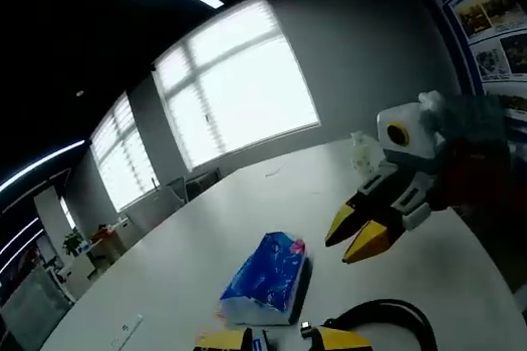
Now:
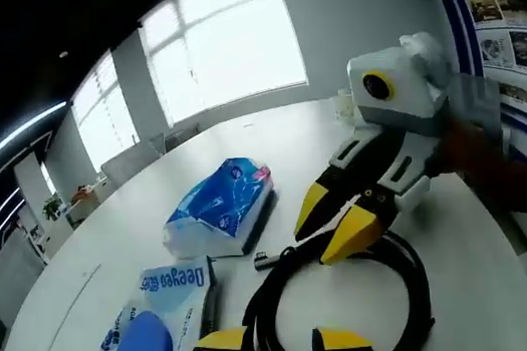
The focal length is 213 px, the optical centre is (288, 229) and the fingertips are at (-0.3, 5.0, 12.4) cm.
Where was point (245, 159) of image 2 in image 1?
[281, 233]
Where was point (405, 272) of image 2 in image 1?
[416, 330]
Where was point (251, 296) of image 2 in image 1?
out of view
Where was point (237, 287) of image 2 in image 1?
out of view
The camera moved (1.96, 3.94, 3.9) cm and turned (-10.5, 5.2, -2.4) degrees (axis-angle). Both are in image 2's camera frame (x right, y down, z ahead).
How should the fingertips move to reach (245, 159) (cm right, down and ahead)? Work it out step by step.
Match in image 1: (281, 233)
Lens distortion: too large to triangulate
Estimated depth: about 26.9 cm
Right of the camera: about -5.8 cm
Down from the camera: about -9.3 cm
Offset = (right, down, depth) - fingertips = (-5.8, -9.3, 26.9) - (-0.3, 5.0, 12.4) = (-5.5, -14.3, 14.5) cm
Between the fingers? no
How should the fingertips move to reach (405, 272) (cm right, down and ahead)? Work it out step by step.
Match in image 1: (416, 330)
Lens distortion: too large to triangulate
Estimated depth: about 13.1 cm
Right of the camera: about 8.1 cm
Down from the camera: about 3.0 cm
Offset = (right, down, depth) - fingertips = (8.1, 3.0, 13.1) - (-0.3, 5.0, 12.4) = (8.4, -2.0, 0.7) cm
Between the fingers? no
